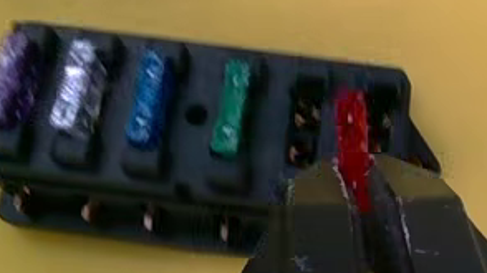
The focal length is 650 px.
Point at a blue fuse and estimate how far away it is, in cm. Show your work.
Position in the image: (153, 91)
Opposite edges: (141, 147), (161, 57)
Apparent size = sqrt((161 - 141)^2 + (147 - 57)^2) = 92 px
Actual size: about 2.0 cm
Distance from the camera = focal length * actual size / apparent size = 650 * 2.0 / 92 = 14.1 cm
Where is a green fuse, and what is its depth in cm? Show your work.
Position in the image: (226, 138)
Opposite edges: (224, 156), (240, 59)
Apparent size = sqrt((240 - 224)^2 + (156 - 59)^2) = 98 px
Actual size: about 2.1 cm
Distance from the camera = focal length * actual size / apparent size = 650 * 2.1 / 98 = 13.9 cm
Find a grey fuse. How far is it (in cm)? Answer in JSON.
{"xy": [80, 100], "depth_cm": 13.6}
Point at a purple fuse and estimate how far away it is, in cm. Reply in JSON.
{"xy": [9, 96], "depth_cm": 13.5}
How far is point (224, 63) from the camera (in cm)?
14.3
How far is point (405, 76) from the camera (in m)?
0.144
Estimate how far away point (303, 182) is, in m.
0.086
